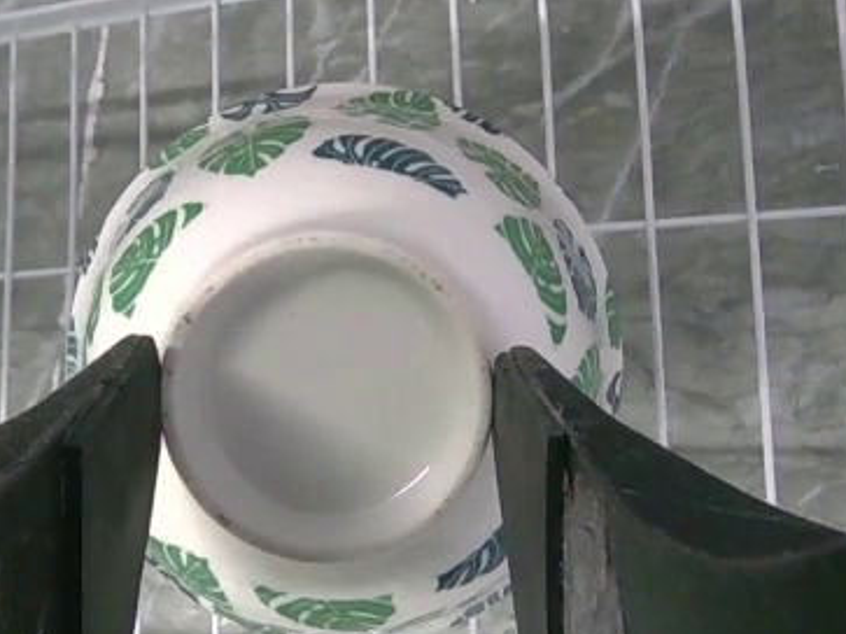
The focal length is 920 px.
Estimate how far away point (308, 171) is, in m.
0.160
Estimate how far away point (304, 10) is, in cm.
33.8
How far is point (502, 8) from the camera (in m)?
0.316
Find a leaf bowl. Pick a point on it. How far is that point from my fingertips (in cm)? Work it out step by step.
Where the fingertips would meet: at (352, 353), depth ≈ 14.9 cm
Leaf bowl: at (332, 255), depth ≈ 14.4 cm
Forward = object depth - fingertip depth = 14.4 - 14.9 = -0.5 cm
Right of the fingertips ≈ -0.3 cm
Down from the fingertips ≈ -1.6 cm
Straight-line distance = √(forward² + right² + down²) = √((-0.5)² + (-0.3)² + (-1.6)²) = 1.7 cm
